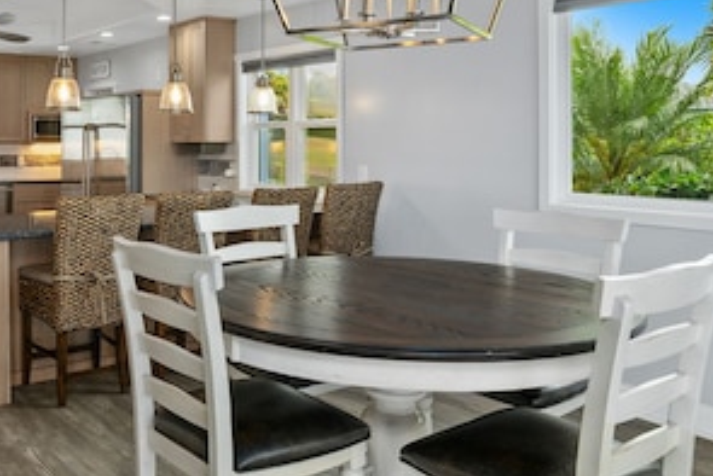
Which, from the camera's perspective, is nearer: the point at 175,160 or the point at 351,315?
the point at 351,315

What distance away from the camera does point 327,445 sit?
1.95 m

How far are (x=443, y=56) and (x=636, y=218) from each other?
1.43 metres

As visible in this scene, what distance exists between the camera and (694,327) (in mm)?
1852

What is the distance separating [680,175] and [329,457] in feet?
8.86

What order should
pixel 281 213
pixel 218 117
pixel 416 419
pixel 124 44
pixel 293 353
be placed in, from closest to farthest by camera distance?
1. pixel 293 353
2. pixel 416 419
3. pixel 281 213
4. pixel 218 117
5. pixel 124 44

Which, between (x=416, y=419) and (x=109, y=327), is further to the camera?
(x=109, y=327)

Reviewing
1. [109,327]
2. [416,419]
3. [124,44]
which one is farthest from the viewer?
[124,44]

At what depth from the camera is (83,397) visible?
374 centimetres

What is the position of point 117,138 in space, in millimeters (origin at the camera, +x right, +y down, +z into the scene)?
(-2166, -892, 6534)

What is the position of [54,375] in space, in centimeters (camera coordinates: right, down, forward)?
(-165, 76, 400)

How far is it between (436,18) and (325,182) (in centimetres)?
403

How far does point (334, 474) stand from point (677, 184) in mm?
2213

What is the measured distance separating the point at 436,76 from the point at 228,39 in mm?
2286

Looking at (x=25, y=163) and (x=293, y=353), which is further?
(x=25, y=163)

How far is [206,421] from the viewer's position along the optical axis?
5.91 feet

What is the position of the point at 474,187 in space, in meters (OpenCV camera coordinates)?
(0.64, -0.31, 4.54)

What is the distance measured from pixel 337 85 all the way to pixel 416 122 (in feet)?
3.22

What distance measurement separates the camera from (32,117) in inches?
328

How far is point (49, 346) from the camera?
404 cm

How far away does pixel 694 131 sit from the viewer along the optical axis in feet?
12.9

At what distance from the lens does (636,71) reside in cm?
409
